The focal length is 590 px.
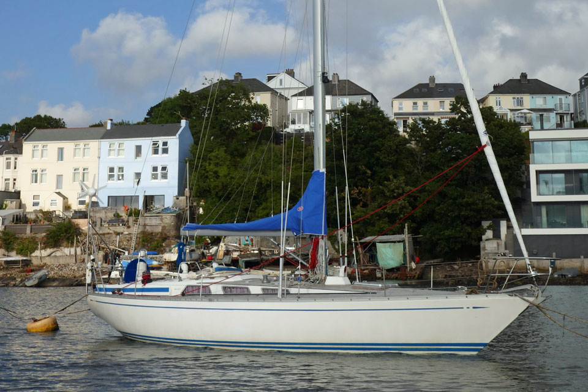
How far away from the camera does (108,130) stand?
64.9m

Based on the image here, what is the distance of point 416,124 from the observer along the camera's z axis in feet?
179

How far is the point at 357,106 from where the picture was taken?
5581cm

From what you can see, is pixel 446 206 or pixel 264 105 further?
pixel 264 105

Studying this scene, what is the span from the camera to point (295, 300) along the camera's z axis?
50.8 ft

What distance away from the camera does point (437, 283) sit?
43.1m

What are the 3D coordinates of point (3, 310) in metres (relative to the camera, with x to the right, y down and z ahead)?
(-14.40, 5.69, 29.06)

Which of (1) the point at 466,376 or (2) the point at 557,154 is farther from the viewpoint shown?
(2) the point at 557,154

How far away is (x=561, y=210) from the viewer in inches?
1911

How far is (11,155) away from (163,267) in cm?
4112

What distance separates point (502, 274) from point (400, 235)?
3295cm

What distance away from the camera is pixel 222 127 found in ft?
223

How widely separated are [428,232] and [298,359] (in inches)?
1354

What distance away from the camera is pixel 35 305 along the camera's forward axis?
1265 inches

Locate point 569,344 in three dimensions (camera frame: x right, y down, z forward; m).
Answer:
(8.87, 4.78, 18.89)

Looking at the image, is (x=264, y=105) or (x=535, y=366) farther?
(x=264, y=105)

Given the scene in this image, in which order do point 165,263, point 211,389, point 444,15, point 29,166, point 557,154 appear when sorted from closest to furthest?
point 211,389 → point 444,15 → point 165,263 → point 557,154 → point 29,166

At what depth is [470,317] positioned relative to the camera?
14.9m

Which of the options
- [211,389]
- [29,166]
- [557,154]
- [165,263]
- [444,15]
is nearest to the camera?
[211,389]

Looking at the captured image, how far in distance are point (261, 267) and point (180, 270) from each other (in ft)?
53.9

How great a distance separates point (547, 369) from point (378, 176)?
38.8m

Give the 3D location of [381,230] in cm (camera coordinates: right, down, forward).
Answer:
(757, 298, 5050)

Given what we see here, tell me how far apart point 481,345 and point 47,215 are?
169 feet
